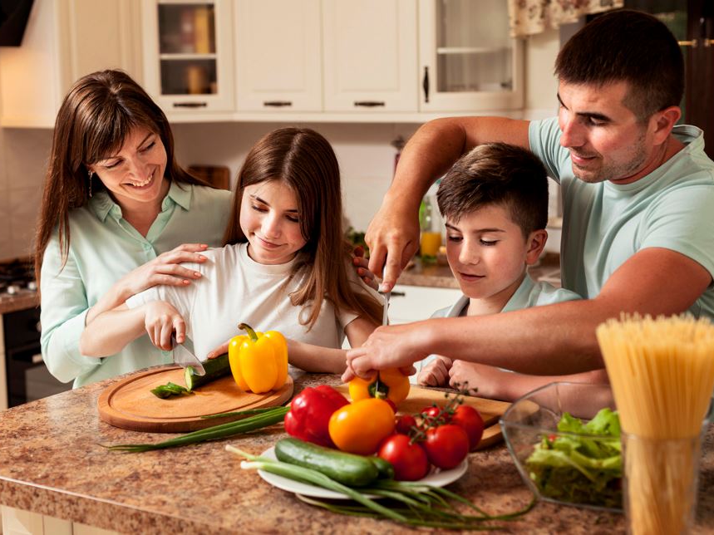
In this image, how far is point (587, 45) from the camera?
1.58 m

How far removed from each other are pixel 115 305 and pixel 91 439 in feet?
1.82

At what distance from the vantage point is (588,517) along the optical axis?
1253 millimetres

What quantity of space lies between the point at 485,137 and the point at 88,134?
87cm

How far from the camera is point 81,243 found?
2.28 metres

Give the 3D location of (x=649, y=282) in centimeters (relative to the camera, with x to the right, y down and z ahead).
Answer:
(44, 2, 144)

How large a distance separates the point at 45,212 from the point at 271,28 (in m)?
2.11

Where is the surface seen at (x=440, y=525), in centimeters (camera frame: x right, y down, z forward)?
(10, 33, 122)

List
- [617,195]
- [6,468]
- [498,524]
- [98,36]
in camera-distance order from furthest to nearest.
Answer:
[98,36] > [617,195] > [6,468] > [498,524]

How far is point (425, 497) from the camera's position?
1282 millimetres

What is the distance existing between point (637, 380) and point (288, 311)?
110 centimetres

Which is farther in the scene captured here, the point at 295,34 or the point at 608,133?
the point at 295,34

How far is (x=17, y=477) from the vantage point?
4.73 feet

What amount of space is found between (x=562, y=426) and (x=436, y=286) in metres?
2.34

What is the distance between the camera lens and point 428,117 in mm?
3863

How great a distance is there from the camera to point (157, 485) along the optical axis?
1394 mm

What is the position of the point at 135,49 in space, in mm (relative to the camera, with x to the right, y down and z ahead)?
(-939, -927, 4139)

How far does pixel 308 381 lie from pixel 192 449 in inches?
16.0

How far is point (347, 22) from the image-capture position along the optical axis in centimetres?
395

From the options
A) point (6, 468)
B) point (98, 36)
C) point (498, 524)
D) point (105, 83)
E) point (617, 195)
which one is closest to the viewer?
point (498, 524)

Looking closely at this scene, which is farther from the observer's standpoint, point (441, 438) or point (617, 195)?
point (617, 195)

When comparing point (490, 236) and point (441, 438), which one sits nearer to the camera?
point (441, 438)

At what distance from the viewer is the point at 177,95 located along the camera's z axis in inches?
166
